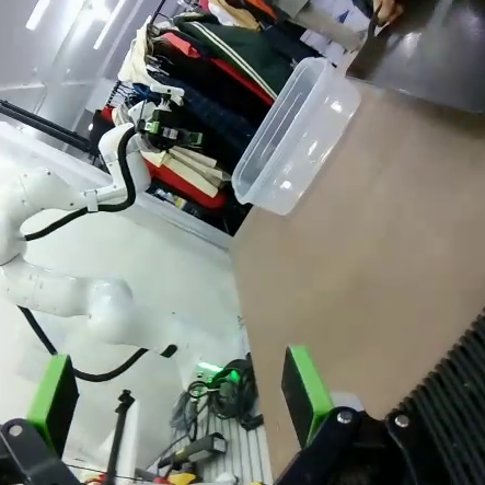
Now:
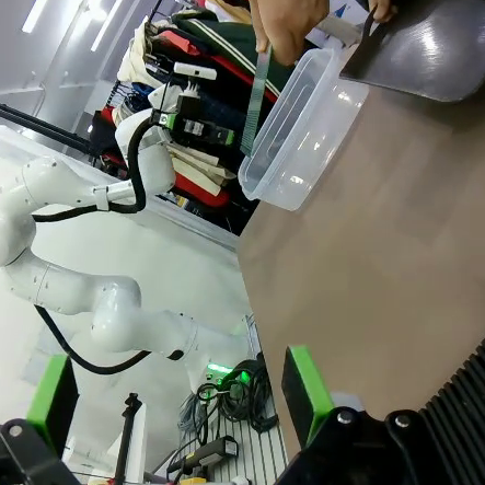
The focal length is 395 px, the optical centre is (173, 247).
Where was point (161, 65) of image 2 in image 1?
[162, 66]
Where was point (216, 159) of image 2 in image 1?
[213, 161]
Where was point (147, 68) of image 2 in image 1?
[148, 69]
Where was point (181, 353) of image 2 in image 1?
[174, 348]
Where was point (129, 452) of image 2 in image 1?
[121, 448]
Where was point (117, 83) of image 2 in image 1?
[118, 83]
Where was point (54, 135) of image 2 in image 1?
[54, 133]
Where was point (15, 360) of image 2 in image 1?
[11, 355]
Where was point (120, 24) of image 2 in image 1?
[123, 24]
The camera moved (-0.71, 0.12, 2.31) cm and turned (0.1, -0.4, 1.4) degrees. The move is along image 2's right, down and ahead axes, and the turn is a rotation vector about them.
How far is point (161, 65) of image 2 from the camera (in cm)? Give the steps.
Same point in image 1: (162, 66)
Lens distortion: too large to triangulate
Depth by eye ≈ 179.1 cm
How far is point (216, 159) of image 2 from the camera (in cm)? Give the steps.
Same point in image 1: (213, 161)
Lens distortion: small
Without the rotation = (213, 161) rotated by (-0.1, 0.4, -1.4) degrees = (214, 161)
Disparity in x = 214 - 216 = -2 px, too small to triangulate
Depth by eye ≈ 198.0 cm
